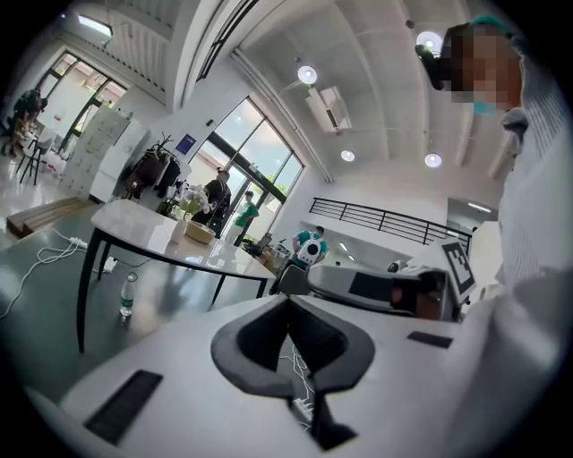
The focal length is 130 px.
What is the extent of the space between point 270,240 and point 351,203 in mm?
3404

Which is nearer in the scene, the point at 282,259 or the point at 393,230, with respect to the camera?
the point at 393,230

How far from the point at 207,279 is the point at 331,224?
4.494m

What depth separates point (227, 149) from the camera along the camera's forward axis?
3352mm

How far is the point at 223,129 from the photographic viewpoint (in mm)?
3096

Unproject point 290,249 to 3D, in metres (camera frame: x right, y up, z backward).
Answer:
(0.247, -0.868, -5.814)

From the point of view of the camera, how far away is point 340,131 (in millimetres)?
4381

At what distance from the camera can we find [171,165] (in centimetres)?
218.3

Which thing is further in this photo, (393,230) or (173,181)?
(393,230)

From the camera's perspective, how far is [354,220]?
4676 mm

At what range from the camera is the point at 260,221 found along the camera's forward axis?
485.1 centimetres

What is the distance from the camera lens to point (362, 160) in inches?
201.17

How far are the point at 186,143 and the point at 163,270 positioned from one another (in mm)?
2826

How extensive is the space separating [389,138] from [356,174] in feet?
6.444

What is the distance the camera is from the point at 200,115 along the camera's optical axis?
93.07 inches

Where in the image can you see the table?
[135, 235]

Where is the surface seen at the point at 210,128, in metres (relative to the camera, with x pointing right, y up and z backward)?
(-1.858, 2.545, -2.683)

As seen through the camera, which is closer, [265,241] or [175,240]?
[175,240]
